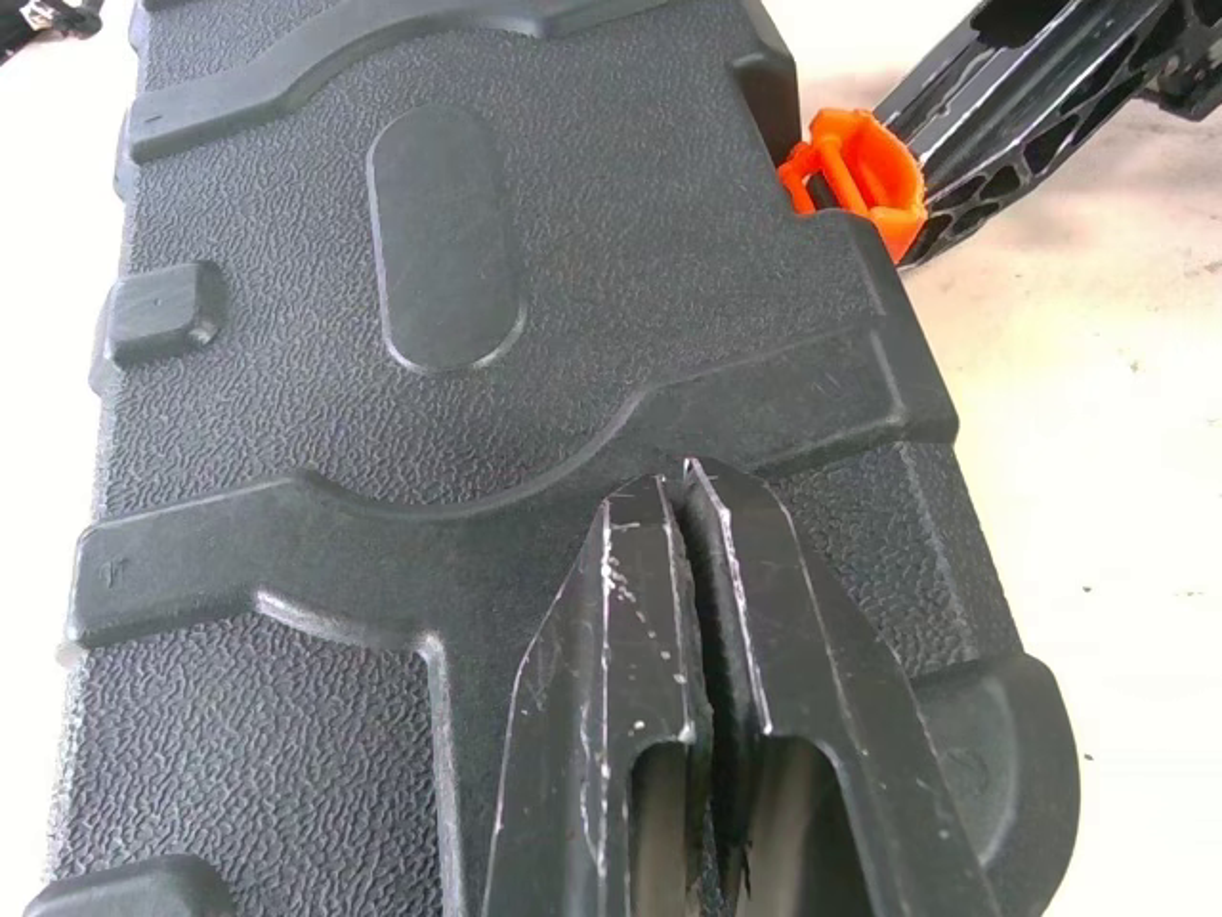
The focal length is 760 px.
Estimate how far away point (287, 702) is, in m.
0.10
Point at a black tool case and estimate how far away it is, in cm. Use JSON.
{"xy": [537, 572], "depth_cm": 9.6}
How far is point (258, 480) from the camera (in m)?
0.11
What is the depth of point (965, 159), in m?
0.14
